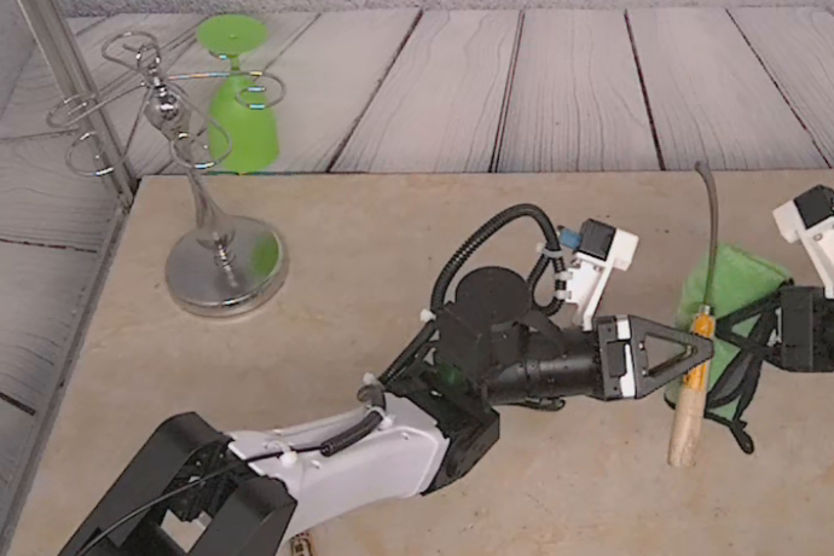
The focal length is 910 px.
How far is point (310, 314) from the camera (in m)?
1.096
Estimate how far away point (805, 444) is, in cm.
98.3
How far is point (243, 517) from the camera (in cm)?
47.7
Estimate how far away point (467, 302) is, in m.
0.668
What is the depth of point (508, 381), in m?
0.718
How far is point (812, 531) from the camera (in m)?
0.918
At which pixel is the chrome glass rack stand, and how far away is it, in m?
(232, 268), 1.135 m
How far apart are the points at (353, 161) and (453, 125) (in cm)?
15.5
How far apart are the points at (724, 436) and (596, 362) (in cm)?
14.0
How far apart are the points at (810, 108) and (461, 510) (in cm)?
68.6
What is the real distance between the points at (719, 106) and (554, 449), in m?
0.506
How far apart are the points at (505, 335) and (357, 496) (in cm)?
15.5
